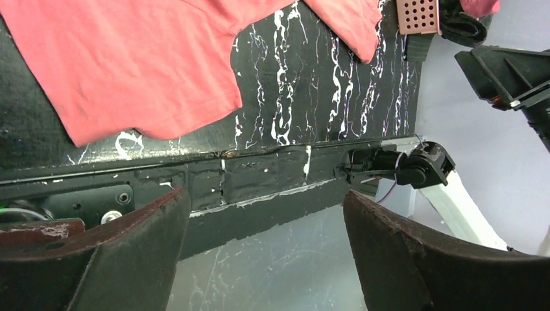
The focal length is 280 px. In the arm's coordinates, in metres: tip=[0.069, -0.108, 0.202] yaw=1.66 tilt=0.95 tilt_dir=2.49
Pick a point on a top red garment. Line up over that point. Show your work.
Top red garment: pixel (126, 57)
Spot straight below the gripper: (138, 144)
Gap right in the picture ≈ -0.002 m
Gap up in the picture ≈ 0.085 m
Picture right, in the arm's axes = (cos(yaw), sin(yaw)) = (cos(1.66), sin(1.66)) = (-0.089, 0.996)
Picture up, in the arm's axes = (-sin(yaw), cos(yaw)) = (-0.996, -0.089)
Move = gap right × picture right + gap up × picture up = -0.002 × (-0.089, 0.996) + 0.085 × (-0.996, -0.089) = (-0.084, -0.010) m
Goal = tip + move = (0.069, -0.108) + (-0.084, -0.010) = (-0.015, -0.118) m
Length of the move = √((-0.084)² + (-0.010)²) = 0.085 m
Already lined up (within 0.02 m)? 0.085 ≥ 0.02, so no
